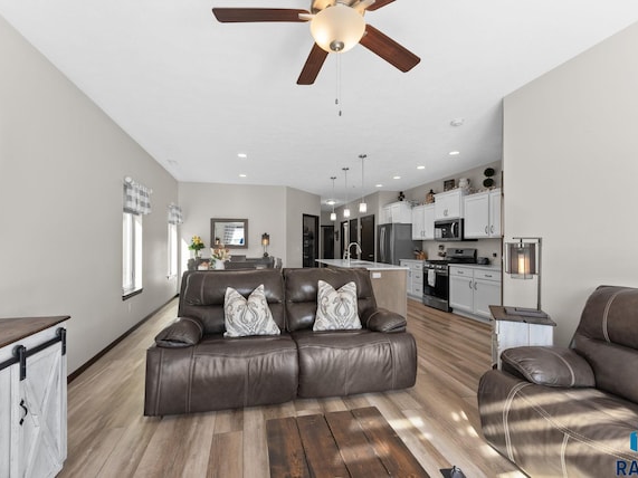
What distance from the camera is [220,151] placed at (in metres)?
4.52

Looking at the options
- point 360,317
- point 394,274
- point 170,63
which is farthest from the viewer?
point 394,274

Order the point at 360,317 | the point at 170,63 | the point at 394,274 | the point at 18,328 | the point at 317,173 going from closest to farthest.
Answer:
the point at 18,328, the point at 170,63, the point at 360,317, the point at 394,274, the point at 317,173

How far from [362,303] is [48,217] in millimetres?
2816

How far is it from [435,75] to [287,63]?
4.19 ft

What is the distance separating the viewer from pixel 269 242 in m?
7.26

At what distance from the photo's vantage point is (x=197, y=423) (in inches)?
79.5

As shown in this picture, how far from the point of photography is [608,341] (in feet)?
6.04

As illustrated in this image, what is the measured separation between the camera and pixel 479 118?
347cm

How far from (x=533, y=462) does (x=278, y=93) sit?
10.5 ft

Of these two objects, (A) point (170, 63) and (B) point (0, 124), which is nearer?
(B) point (0, 124)

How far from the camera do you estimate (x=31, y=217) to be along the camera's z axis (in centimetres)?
207

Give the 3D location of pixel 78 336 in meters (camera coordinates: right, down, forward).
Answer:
(-2.29, 0.93, 2.68)

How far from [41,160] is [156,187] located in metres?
3.03

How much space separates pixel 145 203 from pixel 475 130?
4558 mm

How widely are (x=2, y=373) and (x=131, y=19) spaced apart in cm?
209

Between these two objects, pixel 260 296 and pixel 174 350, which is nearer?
pixel 174 350

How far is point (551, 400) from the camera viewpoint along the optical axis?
1.56m

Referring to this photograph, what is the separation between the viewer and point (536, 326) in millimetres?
2291

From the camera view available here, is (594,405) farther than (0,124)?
No

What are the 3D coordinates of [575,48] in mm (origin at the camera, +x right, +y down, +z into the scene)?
(1959, -1458, 2308)

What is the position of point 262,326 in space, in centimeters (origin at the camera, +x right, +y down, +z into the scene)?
(-49, 75, 246)

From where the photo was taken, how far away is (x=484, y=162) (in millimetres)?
5231
